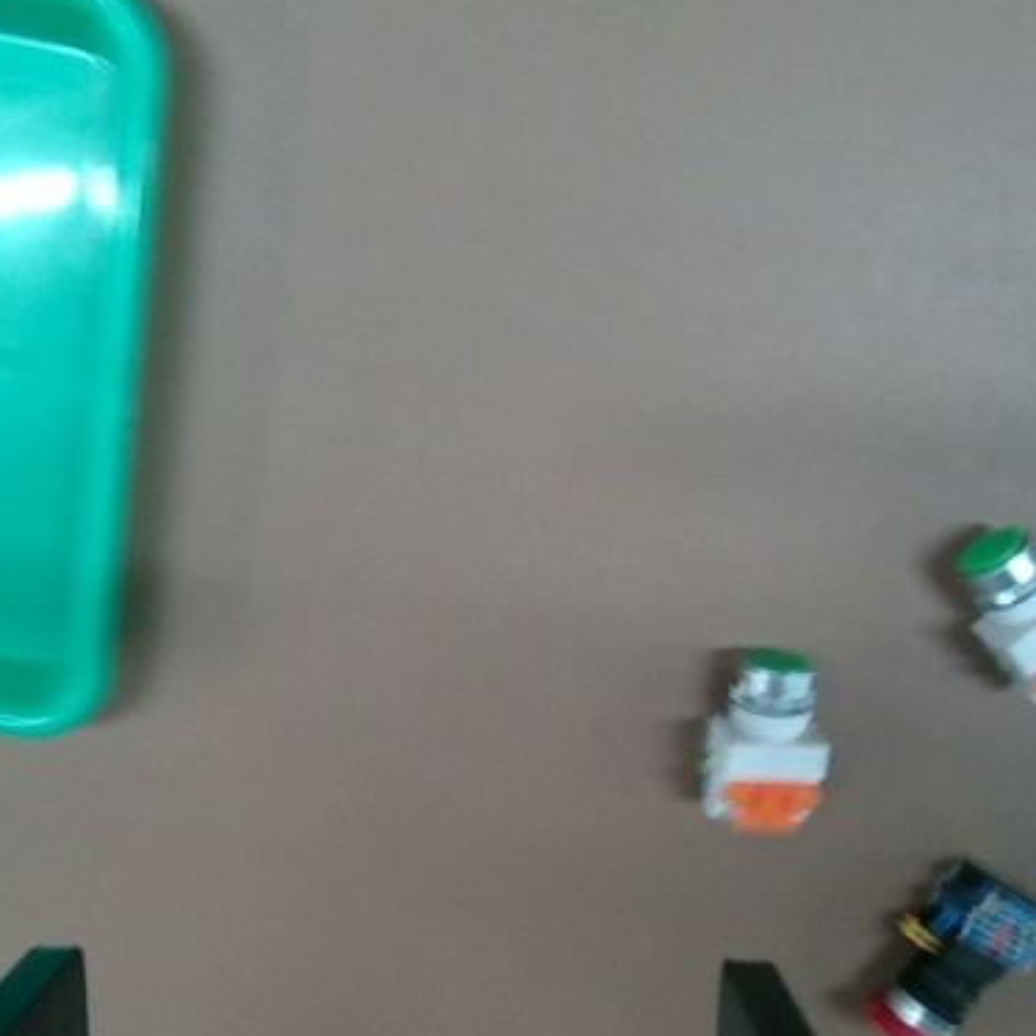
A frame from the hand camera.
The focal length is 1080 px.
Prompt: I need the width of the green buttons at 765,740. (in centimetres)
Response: 4.4 cm

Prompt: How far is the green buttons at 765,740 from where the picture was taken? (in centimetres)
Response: 38.6 cm

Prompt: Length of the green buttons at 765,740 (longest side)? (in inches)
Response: 2.6 in

